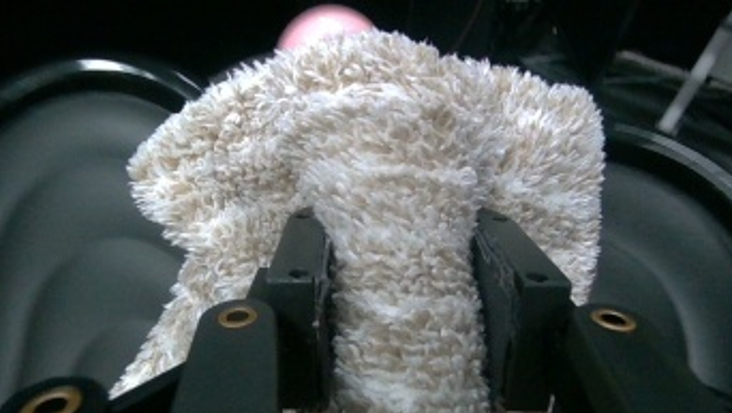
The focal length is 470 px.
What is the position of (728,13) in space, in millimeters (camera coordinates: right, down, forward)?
(926, -492, 1232)

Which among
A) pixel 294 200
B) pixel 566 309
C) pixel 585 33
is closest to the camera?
pixel 566 309

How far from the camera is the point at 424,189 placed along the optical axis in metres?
0.101

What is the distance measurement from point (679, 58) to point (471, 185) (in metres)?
2.008

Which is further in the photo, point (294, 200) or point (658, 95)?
point (658, 95)

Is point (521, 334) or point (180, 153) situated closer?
point (521, 334)

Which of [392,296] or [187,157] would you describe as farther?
[187,157]

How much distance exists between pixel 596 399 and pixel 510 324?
0.021 meters

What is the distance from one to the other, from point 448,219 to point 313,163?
1.36 inches

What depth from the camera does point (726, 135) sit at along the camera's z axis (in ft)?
5.004

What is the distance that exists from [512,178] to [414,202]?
1.84 inches

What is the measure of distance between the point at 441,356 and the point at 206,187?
0.084m

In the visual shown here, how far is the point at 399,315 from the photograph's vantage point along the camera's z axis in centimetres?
9.1

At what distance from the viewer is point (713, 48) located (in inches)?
50.26

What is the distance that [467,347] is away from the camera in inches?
3.54

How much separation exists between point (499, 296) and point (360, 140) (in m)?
0.045

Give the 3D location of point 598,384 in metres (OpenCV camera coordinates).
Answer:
(0.032, 0.024, 0.064)

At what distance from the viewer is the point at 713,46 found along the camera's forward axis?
1275mm

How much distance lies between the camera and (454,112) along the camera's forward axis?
110 mm

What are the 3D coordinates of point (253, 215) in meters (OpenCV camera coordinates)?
(-0.031, 0.002, 0.129)

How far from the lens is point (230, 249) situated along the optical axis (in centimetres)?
12.8

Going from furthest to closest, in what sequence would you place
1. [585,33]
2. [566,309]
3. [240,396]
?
[585,33] → [566,309] → [240,396]

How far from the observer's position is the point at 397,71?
11.8cm
